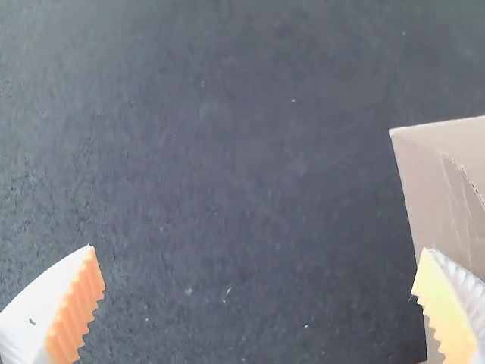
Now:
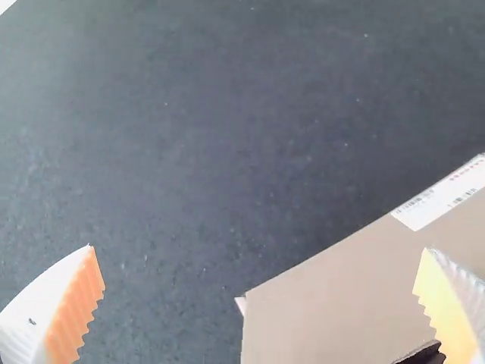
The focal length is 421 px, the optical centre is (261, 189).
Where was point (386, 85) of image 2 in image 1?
out of view
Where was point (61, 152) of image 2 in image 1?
[124, 103]
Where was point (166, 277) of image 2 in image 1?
[250, 322]
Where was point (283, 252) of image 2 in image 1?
[399, 327]
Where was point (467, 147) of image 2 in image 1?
out of view
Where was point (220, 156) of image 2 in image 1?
[353, 194]
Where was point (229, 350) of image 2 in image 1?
out of view
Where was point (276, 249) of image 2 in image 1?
[392, 322]
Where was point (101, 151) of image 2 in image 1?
[189, 125]
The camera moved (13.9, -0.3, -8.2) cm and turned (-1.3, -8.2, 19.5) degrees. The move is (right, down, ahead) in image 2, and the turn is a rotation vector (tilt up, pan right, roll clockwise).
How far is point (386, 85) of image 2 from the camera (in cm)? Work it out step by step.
Match in image 1: out of view, so can't triangulate
Depth: about 35.0 cm
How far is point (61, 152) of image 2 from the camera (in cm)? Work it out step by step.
Match in image 1: (124, 103)
Lens distortion: too large to triangulate
Depth: about 41.7 cm
